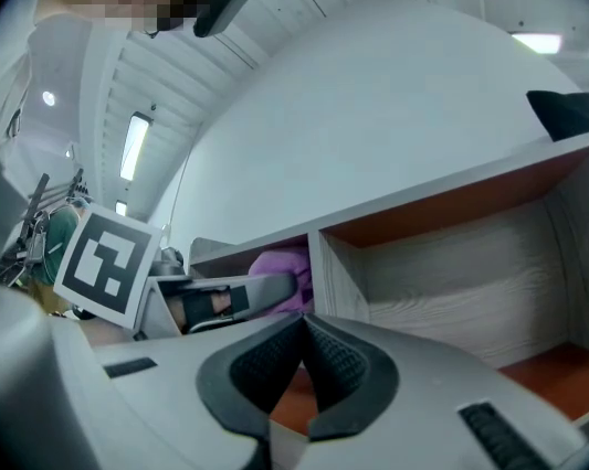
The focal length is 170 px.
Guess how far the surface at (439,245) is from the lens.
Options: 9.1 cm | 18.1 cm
18.1 cm
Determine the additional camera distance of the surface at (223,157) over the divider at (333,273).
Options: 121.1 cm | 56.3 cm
56.3 cm
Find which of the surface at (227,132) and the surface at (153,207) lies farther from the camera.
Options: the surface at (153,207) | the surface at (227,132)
the surface at (153,207)
